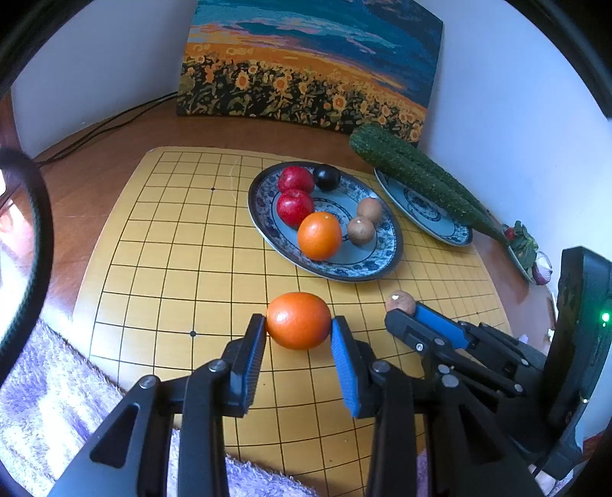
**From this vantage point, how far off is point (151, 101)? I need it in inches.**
The camera is 11.1 inches from point (151, 101).

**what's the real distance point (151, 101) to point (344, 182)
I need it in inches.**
About 14.5 inches.

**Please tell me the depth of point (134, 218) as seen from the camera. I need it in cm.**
It's roughly 15.9 centimeters from the lens.

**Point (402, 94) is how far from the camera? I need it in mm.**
Point (402, 94) sits about 349 millimeters away.

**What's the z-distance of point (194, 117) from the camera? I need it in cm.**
Around 29.2 centimeters.

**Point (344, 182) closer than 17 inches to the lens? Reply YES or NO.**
YES

